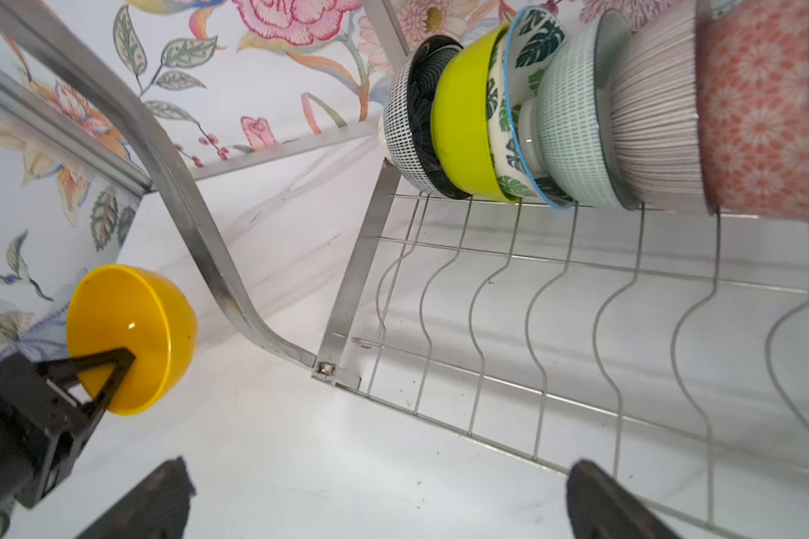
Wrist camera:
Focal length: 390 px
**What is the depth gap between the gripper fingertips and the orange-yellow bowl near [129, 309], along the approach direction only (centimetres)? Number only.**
24.0

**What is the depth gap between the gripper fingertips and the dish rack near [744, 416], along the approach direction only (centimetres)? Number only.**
9.6

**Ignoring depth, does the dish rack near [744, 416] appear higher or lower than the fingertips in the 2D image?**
Higher

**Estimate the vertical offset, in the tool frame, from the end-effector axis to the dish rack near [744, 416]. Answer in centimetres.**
down 8.5

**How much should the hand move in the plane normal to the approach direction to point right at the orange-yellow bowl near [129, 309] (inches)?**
left 8.6, down 4.3

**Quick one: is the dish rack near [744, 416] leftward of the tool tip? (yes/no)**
No

